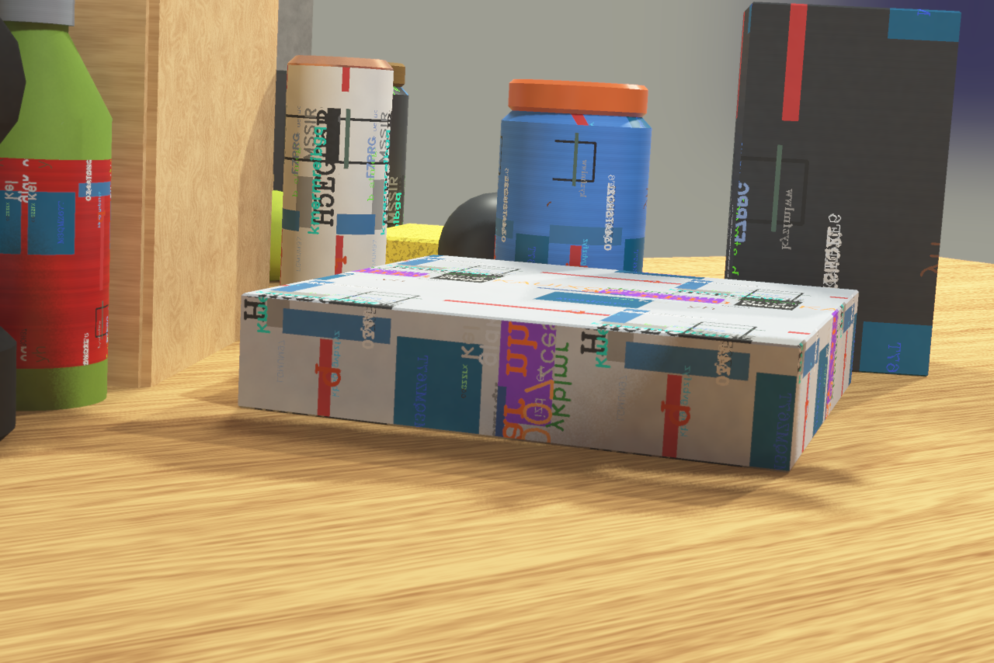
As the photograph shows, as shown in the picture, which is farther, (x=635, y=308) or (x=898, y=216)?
(x=898, y=216)

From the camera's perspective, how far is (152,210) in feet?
1.982

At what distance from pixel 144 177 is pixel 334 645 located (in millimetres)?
311

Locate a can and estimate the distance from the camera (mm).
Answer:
[335,166], 780 mm

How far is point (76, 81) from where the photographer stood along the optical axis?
0.557 meters

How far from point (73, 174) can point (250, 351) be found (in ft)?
0.289

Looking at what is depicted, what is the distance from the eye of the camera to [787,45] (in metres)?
0.726

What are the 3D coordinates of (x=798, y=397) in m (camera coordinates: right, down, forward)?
(0.100, 0.022, 0.526)

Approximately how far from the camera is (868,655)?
0.346 metres

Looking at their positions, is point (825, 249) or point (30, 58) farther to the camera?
point (825, 249)

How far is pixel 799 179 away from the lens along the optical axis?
2.408 feet

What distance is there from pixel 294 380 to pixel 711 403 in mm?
151

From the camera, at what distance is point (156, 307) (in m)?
0.614

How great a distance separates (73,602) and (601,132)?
44.0cm

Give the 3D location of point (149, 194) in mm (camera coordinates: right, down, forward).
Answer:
(-132, -52, 603)

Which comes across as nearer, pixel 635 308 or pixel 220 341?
pixel 635 308

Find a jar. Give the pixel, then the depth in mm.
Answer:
[573,175], 741 mm

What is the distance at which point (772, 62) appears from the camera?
728 mm

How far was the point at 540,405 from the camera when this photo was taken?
54.5cm
